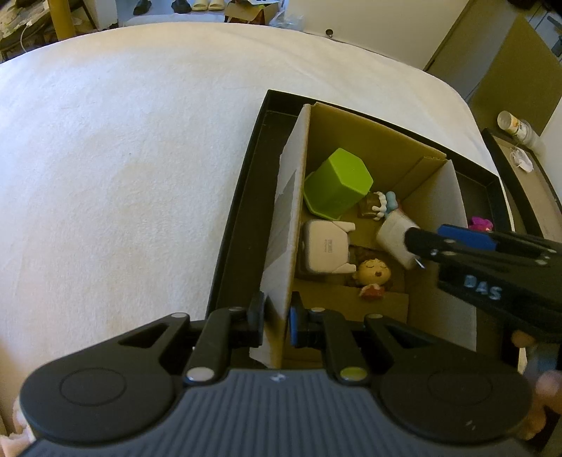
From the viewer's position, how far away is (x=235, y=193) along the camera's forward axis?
24.5cm

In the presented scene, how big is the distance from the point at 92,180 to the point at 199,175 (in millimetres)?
135

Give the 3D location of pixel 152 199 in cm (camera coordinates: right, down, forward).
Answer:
(-13.0, -3.9, 25.2)

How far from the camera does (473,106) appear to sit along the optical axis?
528mm

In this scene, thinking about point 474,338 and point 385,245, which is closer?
point 474,338

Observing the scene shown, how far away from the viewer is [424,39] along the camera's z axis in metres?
1.060

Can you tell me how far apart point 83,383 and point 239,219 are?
22.0 cm

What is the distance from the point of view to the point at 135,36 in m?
0.364

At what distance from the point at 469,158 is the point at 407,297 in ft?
1.113

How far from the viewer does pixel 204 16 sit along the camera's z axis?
1160 mm

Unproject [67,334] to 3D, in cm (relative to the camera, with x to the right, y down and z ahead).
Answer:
(-20.5, 9.6, 18.2)

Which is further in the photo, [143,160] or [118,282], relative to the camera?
[143,160]

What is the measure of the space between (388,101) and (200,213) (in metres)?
0.370

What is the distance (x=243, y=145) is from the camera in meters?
0.296

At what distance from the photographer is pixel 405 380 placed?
0.173ft

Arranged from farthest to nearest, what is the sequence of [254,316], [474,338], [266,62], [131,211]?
[266,62] > [131,211] > [474,338] > [254,316]

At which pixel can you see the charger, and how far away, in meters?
(395, 239), 0.217 meters

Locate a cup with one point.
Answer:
[511,125]

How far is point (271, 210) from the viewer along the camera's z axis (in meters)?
0.268

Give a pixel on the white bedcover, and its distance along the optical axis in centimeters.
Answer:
[123, 158], 26.4 centimeters
